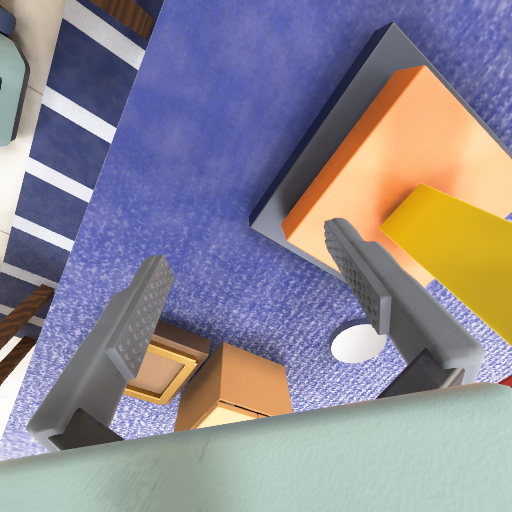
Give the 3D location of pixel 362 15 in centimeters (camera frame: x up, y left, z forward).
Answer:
(22.1, -9.8, 24.2)

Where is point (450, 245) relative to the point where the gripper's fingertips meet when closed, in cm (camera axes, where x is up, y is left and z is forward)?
(0.4, -13.4, 4.0)

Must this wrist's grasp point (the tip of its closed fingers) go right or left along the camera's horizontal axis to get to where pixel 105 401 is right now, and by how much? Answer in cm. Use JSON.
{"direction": "left", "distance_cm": 3.9}

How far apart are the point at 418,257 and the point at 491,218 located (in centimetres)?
4.7

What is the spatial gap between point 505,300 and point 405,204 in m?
0.115

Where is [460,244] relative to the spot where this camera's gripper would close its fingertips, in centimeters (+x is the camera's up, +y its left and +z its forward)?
(0.5, -13.7, 3.5)

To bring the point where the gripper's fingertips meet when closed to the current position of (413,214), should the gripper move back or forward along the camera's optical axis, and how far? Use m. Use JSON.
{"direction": "forward", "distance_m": 0.080}

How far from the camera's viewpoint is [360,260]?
0.308 ft

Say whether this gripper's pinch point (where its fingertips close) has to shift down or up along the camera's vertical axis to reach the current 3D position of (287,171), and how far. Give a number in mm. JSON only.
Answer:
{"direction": "up", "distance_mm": 86}

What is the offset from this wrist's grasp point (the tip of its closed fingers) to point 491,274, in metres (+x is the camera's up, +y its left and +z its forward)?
(-0.013, -0.136, 0.011)

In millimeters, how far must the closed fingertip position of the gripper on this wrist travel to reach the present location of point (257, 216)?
168

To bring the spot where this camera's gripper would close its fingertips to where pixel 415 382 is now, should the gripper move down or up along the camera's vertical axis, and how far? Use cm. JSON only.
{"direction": "down", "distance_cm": 3.0}

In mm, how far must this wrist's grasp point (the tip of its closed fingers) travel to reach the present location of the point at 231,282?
254

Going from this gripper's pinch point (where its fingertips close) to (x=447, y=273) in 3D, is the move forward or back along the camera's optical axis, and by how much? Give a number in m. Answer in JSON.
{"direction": "forward", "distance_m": 0.033}

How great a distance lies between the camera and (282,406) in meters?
0.408

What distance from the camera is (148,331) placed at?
0.103m

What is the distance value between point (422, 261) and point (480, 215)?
0.043 metres

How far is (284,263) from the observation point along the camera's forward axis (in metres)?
0.372

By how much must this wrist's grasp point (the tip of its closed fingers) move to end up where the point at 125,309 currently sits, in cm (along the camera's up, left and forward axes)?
(-2.2, 4.3, -3.8)

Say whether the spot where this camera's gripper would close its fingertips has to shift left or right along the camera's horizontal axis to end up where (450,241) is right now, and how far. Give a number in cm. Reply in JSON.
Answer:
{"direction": "right", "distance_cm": 13.5}
